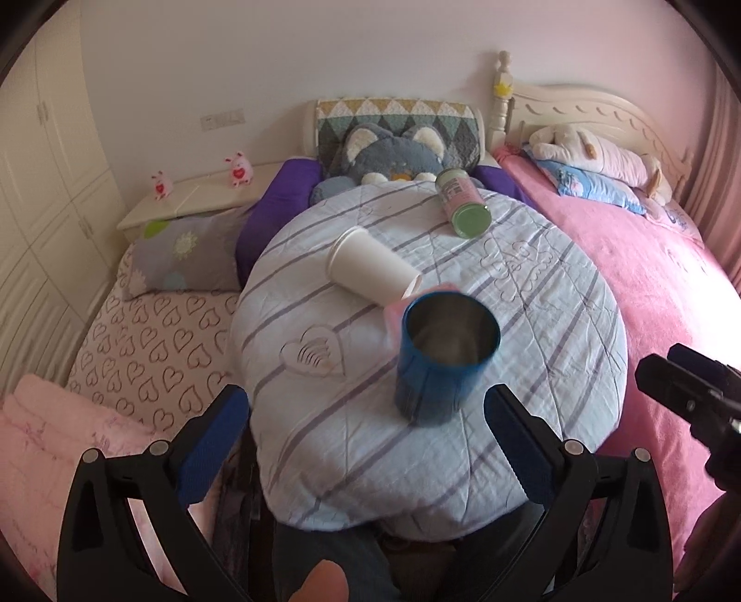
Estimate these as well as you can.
Input: When handing tools across in bottom-to-top image order, which of the grey plush toy or the white paper cup seen at (364, 266) passes over last?
Output: the grey plush toy
Input: If the picture loses rows of pixels from its bottom, does the grey plush toy outlast the blue cup seen at (451, 335)?
Output: yes
